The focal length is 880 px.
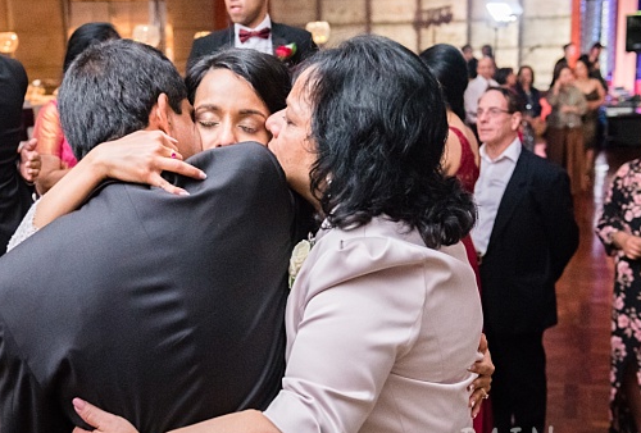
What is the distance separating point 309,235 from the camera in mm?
1439

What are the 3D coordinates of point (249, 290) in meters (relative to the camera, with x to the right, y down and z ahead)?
(-0.10, 0.10, 1.21)

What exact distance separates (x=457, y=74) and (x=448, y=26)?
11.9m

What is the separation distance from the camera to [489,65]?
10.2 m

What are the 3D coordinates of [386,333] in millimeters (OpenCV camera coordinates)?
(90, 161, 1217)

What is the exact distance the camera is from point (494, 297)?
3256 mm

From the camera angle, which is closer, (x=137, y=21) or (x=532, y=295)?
(x=532, y=295)

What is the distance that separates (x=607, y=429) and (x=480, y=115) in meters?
1.45

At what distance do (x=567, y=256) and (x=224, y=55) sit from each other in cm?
192

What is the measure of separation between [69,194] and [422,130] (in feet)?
1.86

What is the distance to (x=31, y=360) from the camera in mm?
1135

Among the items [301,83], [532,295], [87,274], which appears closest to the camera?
[87,274]

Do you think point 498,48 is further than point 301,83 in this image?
Yes

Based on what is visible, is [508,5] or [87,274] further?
[508,5]

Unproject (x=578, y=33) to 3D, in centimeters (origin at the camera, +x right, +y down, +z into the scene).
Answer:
(417, -297, 1472)

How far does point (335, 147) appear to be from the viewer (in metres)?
1.29

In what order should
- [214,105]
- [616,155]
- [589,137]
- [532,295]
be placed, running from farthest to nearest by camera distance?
[616,155], [589,137], [532,295], [214,105]

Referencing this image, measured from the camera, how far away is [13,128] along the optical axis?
2647mm

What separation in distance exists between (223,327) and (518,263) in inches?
89.0

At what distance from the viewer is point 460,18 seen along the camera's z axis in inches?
577

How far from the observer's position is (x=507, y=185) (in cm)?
332

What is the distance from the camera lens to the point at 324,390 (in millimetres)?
1179

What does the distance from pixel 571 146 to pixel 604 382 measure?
227 inches
